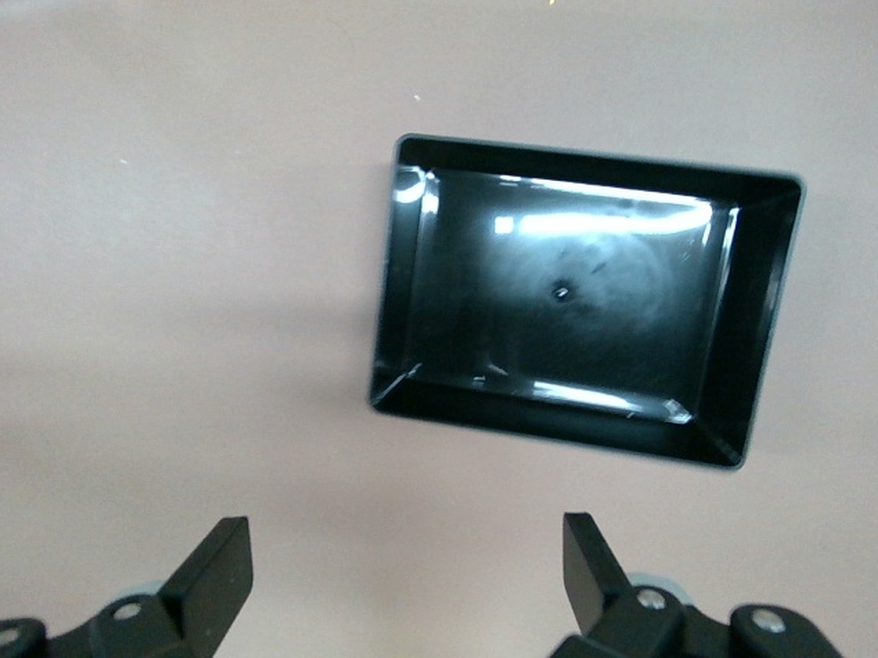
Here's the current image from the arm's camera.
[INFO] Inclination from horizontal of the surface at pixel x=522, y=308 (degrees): 0
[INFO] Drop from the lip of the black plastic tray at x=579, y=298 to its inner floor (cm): 7.4
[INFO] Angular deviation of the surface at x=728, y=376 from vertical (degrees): 8
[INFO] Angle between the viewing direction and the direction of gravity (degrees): 12
